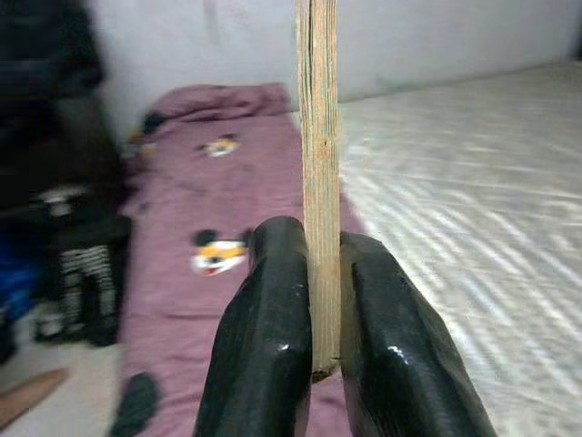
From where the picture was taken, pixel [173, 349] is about 51.2 cm away.
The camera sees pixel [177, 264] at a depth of 67.1 cm.
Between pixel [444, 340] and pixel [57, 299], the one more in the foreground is pixel [444, 340].
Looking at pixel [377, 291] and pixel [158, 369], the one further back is pixel [158, 369].
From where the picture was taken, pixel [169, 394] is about 45.4 cm away.
